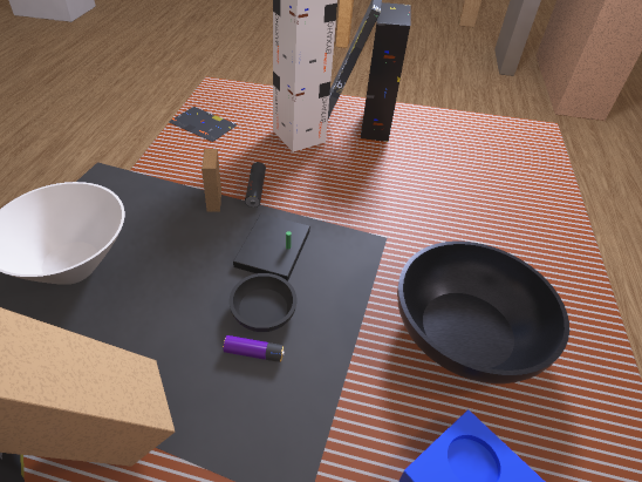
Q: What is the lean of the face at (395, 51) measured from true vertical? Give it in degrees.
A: approx. 0°
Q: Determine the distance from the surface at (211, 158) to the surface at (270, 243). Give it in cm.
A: approx. 11.2cm
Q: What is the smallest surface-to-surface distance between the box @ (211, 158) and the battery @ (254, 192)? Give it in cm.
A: approx. 2.8cm
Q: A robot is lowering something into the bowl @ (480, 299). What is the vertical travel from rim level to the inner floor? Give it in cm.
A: approx. 4.1cm
